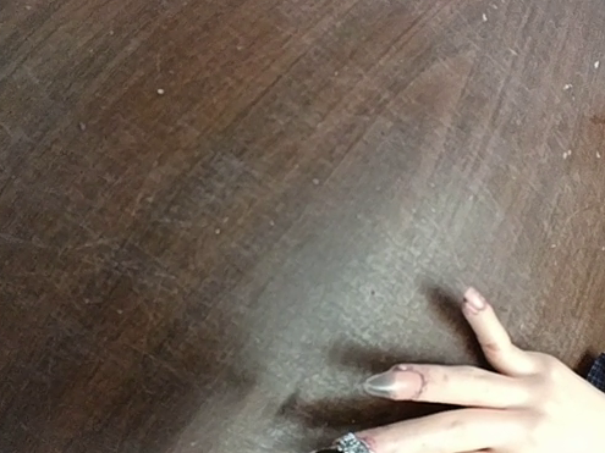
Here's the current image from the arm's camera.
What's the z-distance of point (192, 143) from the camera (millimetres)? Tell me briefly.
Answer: 130 mm or so.
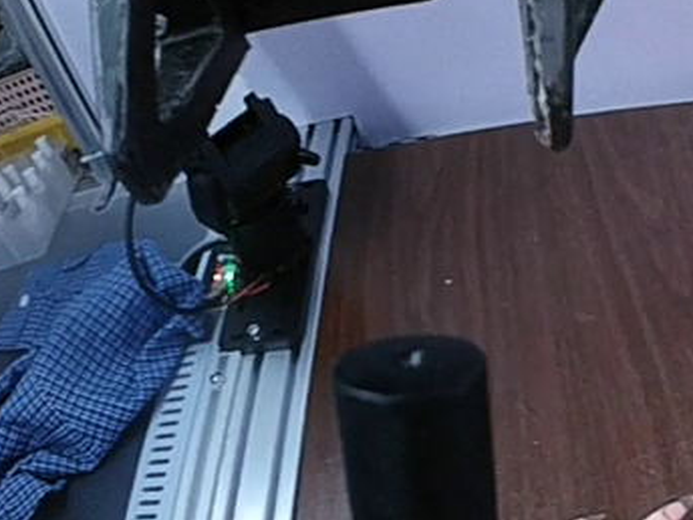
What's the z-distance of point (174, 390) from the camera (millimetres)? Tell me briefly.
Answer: 518 mm or so.
